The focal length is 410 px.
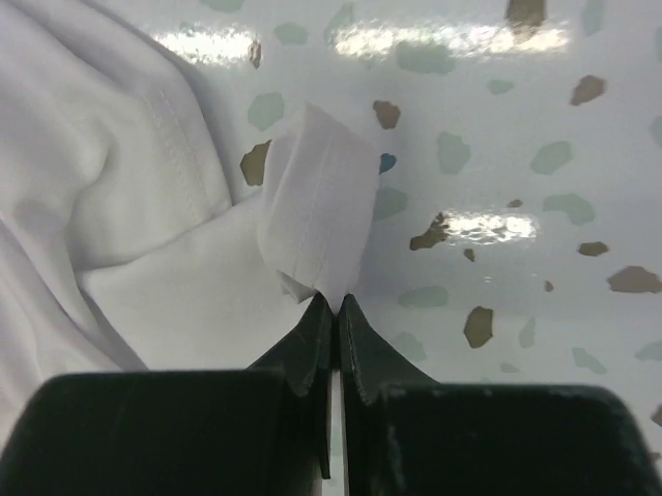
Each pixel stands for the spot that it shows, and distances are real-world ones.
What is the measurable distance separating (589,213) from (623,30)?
2.36 inches

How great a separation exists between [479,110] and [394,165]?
3.5 cm

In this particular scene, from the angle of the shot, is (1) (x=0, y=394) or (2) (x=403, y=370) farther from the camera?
(1) (x=0, y=394)

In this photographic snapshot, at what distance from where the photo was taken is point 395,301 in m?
0.172

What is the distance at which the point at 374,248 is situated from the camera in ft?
0.541

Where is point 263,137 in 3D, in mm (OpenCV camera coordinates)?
(-25, -42, 155)

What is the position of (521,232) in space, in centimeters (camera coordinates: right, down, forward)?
(7.3, -0.6, 15.3)

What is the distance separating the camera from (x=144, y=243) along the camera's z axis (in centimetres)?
17.3

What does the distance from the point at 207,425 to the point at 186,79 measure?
0.149 m

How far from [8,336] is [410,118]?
20.4cm

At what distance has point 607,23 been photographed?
4.94 inches

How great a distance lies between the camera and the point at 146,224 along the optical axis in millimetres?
169

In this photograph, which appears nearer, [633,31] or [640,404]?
[633,31]

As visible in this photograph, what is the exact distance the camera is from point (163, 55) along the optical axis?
0.150 metres

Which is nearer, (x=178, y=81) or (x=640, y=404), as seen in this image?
(x=178, y=81)

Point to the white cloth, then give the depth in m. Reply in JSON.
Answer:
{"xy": [316, 207], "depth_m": 0.145}

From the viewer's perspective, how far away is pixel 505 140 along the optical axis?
143 millimetres

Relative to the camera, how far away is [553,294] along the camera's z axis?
161 millimetres
